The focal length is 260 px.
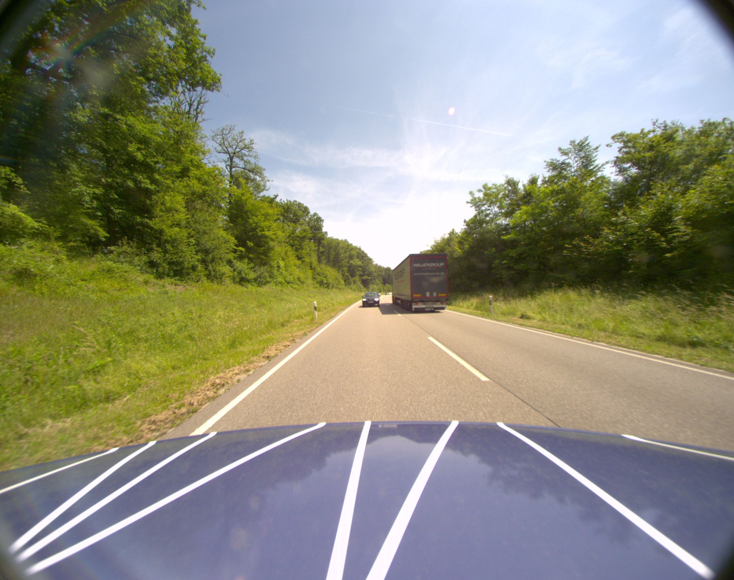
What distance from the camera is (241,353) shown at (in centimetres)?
756

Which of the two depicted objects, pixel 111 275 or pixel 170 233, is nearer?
pixel 111 275

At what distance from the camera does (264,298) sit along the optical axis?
1921 cm

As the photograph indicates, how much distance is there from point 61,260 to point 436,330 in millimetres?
14330

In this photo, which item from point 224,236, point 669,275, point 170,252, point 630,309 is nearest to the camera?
point 630,309

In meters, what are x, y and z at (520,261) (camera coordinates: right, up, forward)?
(14.56, 3.04, 24.71)

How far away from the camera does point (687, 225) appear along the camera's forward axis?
428 inches

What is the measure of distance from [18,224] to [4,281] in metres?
2.71

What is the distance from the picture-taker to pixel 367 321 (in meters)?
14.2

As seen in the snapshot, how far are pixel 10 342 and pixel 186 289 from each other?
9262mm

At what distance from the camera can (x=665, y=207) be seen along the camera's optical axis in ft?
38.2

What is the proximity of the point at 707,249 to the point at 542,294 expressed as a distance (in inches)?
296

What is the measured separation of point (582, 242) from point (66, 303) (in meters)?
25.5

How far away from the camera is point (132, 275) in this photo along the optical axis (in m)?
11.2

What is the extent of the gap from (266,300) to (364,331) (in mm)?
10820

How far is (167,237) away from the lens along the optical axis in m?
14.2

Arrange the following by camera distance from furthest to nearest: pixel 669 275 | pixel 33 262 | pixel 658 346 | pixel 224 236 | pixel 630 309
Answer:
pixel 224 236, pixel 669 275, pixel 630 309, pixel 33 262, pixel 658 346

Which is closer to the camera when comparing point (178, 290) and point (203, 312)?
point (203, 312)

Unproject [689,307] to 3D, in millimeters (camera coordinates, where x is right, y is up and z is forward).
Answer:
(10488, -488, 8415)

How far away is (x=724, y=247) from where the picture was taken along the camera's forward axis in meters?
9.17

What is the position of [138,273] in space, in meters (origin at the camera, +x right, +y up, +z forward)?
(-11.81, 1.00, 13.26)

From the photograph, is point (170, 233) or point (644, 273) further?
point (170, 233)

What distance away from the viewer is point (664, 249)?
11.2 m
